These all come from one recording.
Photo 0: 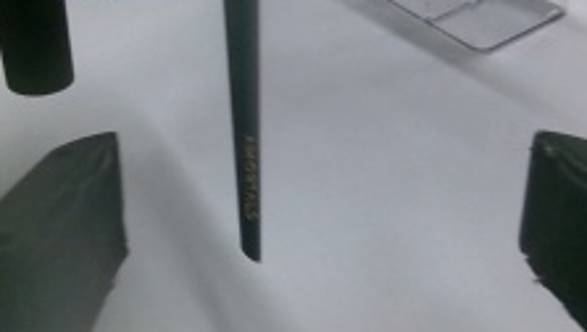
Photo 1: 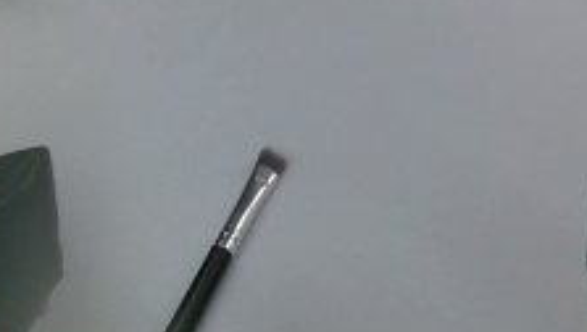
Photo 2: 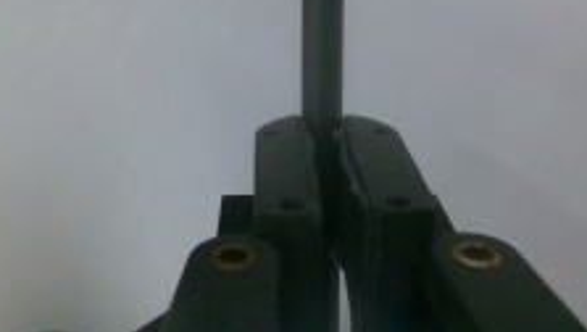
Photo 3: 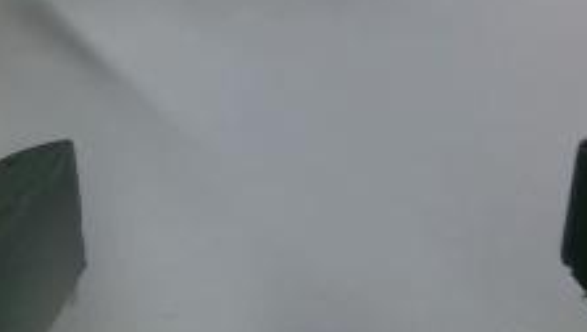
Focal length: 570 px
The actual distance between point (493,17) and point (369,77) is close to 8.4 cm.
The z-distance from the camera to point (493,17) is 29.7 cm.
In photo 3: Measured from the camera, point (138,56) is 29.5 cm away.
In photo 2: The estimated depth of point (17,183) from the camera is 19.5 cm.
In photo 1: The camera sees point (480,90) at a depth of 24.8 cm.
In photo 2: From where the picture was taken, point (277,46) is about 20.8 cm away.
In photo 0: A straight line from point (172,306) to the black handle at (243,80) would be 12.1 cm long.
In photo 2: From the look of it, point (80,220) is 18.2 cm from the camera.
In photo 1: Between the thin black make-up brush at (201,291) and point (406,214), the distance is 7.4 cm.
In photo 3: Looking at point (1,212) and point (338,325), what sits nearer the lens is point (1,212).
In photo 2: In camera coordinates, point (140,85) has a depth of 21.0 cm.
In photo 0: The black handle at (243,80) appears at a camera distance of 11.8 cm.
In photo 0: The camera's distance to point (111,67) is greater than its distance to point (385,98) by 7.9 cm.
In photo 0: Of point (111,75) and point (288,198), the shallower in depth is point (288,198).
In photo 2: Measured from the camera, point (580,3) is 19.3 cm away.
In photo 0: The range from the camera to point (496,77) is 26.8 cm.
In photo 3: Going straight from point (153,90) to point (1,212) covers 21.6 cm.
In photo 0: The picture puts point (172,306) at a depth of 21.1 cm.
